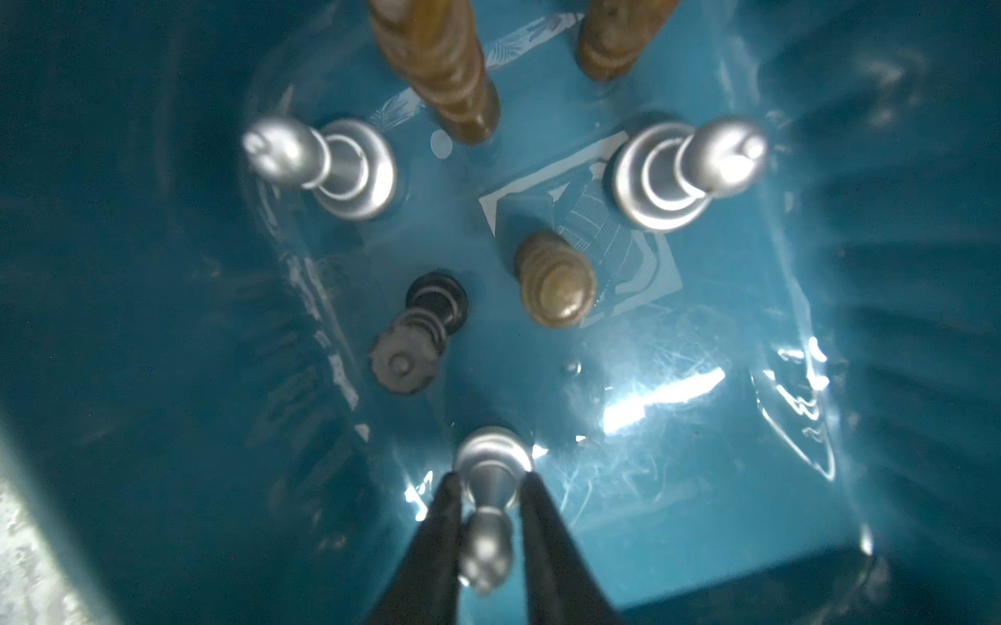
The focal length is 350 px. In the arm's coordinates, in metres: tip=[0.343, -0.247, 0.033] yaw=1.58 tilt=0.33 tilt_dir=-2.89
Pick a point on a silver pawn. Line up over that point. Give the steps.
Silver pawn: at (491, 460)
Where the gripper would land: (494, 493)
Offset right in the image ≈ -0.001 m
Offset up in the image ≈ 0.007 m
Image right, in the arm's axes = (cos(yaw), sin(yaw)) = (cos(1.58), sin(1.58)) = (-0.009, 1.000)
Image up, in the arm's axes = (-sin(yaw), cos(yaw)) = (-1.000, -0.009)
Move = offset right × image right + offset up × image up = -0.001 × (-0.009, 1.000) + 0.007 × (-1.000, -0.009) = (-0.007, -0.001) m
Goal = tip + move = (0.343, -0.247) + (-0.007, -0.001) = (0.336, -0.248) m
Length of the move = √((-0.007)² + (-0.001)²) = 0.007 m
Lined up before moving (within 0.02 m)? 0.007 < 0.02, so yes
